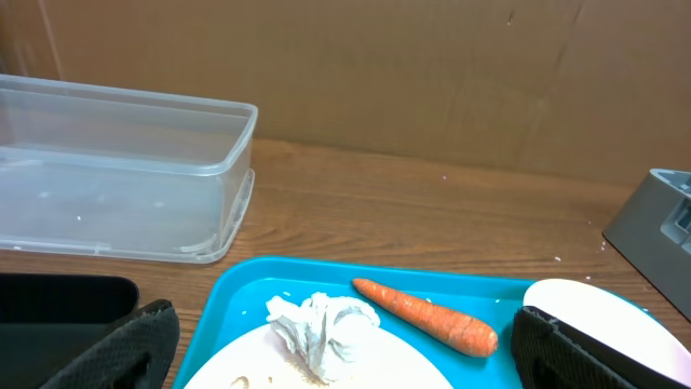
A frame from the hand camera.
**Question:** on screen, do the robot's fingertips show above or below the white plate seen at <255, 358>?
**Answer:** above

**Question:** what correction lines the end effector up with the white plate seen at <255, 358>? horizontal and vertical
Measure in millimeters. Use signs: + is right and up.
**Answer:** (-64, -140)

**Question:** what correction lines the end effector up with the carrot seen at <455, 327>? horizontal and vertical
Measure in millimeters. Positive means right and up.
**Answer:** (+86, -143)

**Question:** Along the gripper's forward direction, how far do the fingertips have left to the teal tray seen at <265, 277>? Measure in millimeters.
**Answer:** 186

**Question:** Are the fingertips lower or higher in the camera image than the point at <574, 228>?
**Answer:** lower

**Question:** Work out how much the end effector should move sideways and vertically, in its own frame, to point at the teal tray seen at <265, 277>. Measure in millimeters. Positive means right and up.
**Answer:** (-74, -137)

